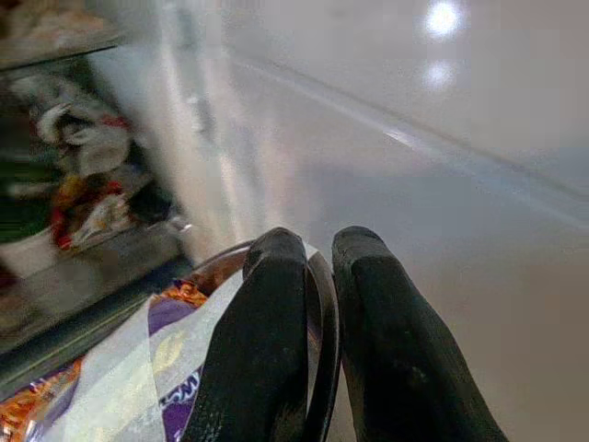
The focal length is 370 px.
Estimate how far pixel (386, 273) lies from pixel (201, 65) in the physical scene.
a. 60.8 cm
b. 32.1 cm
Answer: b
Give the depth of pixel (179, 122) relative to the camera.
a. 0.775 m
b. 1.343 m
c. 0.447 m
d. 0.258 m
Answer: c
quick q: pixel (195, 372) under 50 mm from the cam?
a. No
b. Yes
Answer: a
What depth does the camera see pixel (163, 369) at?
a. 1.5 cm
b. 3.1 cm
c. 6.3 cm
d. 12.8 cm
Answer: d
